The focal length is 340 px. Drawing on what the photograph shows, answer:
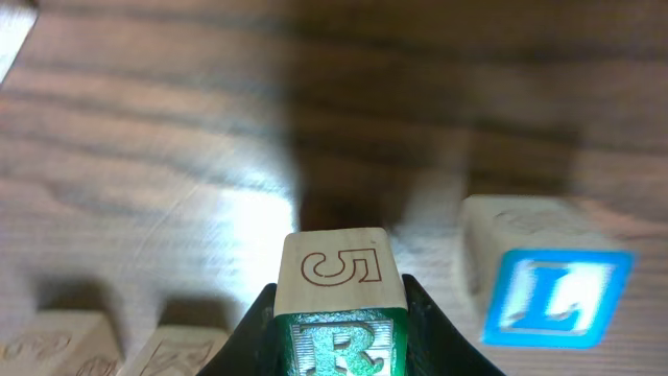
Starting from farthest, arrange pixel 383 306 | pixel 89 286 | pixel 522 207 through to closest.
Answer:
pixel 89 286, pixel 522 207, pixel 383 306

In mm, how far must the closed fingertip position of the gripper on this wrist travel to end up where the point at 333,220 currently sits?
29

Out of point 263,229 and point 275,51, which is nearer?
point 275,51

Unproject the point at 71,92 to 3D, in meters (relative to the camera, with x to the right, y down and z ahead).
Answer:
(-0.077, -0.028, 0.100)

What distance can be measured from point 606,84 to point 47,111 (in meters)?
0.163

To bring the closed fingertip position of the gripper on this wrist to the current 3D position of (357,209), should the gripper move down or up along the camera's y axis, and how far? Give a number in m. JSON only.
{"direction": "up", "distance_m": 0.027}

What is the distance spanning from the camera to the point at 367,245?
9.6 centimetres

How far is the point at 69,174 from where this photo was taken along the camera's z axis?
0.361 feet

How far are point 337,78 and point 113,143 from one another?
73 mm

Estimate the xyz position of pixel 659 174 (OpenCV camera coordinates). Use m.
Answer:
(0.099, -0.003, 0.101)

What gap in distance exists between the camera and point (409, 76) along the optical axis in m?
0.094

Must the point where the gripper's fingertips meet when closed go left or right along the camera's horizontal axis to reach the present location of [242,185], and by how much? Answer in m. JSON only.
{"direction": "left", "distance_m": 0.028}

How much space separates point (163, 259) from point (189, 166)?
0.038m

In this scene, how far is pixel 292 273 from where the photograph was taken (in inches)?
3.47

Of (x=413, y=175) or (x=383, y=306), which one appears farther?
(x=413, y=175)

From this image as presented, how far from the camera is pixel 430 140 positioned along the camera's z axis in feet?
0.329

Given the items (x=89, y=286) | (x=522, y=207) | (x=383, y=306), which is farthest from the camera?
(x=89, y=286)

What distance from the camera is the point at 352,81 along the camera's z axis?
95mm

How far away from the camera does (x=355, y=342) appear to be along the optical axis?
81 mm

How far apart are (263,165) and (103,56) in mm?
54

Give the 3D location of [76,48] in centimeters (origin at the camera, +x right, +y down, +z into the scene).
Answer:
(-7.2, -3.9, 9.5)

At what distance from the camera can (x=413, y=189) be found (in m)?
0.106

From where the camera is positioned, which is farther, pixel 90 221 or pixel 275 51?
pixel 90 221

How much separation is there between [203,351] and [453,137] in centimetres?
11.3

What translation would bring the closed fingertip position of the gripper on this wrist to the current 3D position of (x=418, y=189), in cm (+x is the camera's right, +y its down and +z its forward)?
(2.8, -3.4, 1.2)

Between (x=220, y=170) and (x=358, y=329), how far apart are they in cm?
6.3

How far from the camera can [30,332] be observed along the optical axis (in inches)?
4.82
